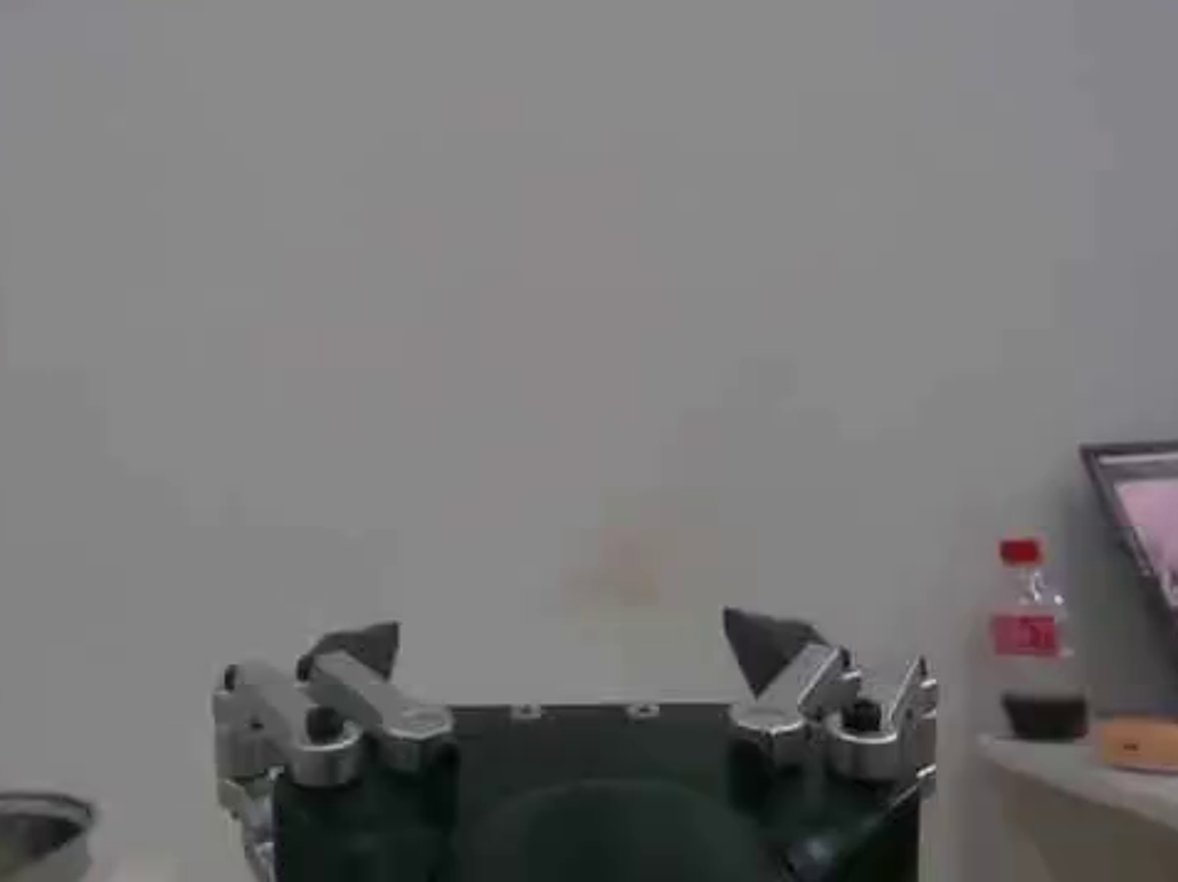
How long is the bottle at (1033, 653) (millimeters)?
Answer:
170
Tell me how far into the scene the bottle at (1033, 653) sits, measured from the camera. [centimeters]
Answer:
69.2
